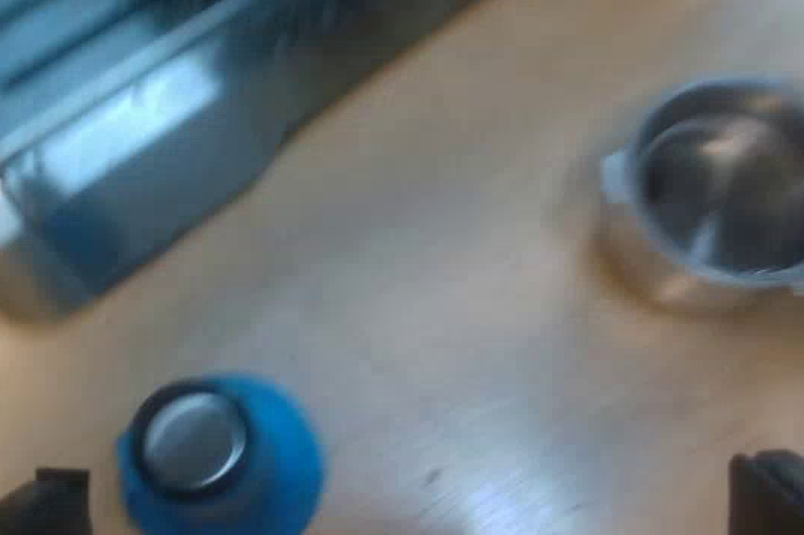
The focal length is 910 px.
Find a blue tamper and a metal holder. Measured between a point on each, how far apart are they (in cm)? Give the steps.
Blue tamper: at (220, 466), depth ≈ 17.2 cm
Metal holder: at (733, 195), depth ≈ 25.9 cm
Difference across the image ≈ 14.3 cm
Depth difference = 25.9 − 17.2 = 8.7 cm
Total distance = √(difference across the image² + depth difference²) = √(14.3² + 8.7²) = 16.7 cm
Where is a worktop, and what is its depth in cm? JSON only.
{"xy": [492, 376], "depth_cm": 25.2}
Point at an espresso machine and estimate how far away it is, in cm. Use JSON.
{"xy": [115, 119], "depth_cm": 20.7}
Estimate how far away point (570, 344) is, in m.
0.257
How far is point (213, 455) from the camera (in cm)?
17.2
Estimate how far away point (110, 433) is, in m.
0.238
